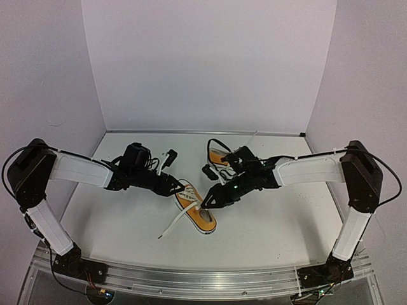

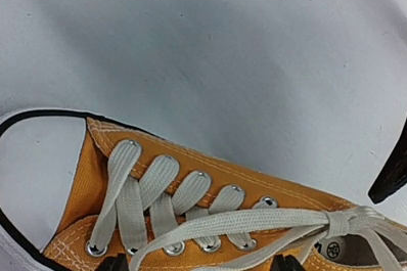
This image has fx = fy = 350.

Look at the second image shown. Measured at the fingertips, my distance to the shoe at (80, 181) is 6.6 centimeters.
